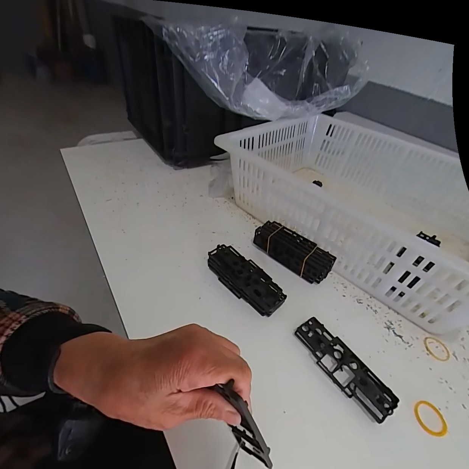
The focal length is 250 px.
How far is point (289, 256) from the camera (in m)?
0.400
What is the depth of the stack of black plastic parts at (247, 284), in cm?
37.4
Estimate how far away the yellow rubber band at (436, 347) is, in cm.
33.6
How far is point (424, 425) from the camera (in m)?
0.273
